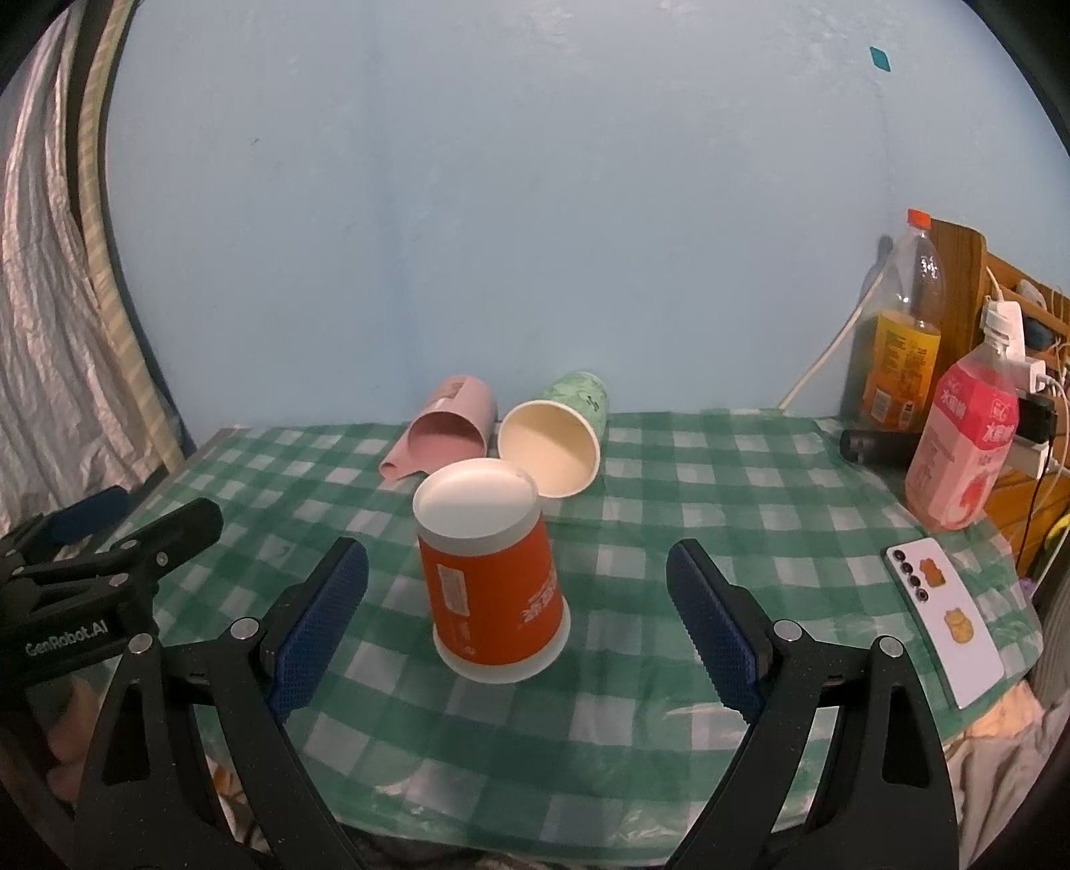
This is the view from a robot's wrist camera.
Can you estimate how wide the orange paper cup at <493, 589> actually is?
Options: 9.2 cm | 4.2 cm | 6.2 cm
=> 6.2 cm
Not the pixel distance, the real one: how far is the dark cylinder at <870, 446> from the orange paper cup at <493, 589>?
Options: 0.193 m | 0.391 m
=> 0.391 m
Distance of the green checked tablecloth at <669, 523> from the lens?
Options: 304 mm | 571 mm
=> 304 mm
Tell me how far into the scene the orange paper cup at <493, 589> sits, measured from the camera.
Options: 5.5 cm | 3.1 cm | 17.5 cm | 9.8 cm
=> 17.5 cm
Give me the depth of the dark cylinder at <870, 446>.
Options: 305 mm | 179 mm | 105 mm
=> 305 mm
